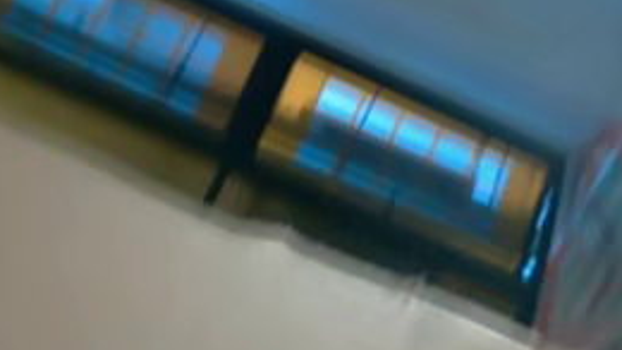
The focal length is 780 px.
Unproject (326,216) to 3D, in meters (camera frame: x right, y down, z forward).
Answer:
(0.046, 0.119, 2.259)

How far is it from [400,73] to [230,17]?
1.817ft

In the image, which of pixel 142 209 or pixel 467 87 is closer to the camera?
pixel 142 209

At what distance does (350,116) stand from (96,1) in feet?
2.77

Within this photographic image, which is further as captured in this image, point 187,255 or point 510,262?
point 510,262

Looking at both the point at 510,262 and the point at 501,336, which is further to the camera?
the point at 510,262

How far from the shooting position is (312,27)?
2.26m

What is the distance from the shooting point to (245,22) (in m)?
2.41

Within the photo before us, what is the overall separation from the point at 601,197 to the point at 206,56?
1.22 meters

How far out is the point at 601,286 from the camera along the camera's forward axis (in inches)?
81.41

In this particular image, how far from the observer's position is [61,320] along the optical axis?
2.427 ft

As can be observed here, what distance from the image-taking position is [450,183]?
94.46 inches

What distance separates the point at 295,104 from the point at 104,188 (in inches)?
62.82

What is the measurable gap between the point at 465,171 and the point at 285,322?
5.669 feet

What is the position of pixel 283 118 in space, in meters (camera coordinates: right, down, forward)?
(-0.082, -0.172, 2.351)

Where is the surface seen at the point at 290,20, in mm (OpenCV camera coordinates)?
(-59, -452, 2259)

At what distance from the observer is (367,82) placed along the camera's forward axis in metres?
2.46

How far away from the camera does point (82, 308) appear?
74.8 centimetres

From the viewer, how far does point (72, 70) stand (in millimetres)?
2246

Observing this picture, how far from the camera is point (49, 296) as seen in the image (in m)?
0.75

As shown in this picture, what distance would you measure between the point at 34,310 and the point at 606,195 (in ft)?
5.89

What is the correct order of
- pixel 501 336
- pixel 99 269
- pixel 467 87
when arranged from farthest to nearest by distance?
pixel 467 87, pixel 501 336, pixel 99 269

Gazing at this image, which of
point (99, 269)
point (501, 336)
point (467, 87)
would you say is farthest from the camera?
point (467, 87)
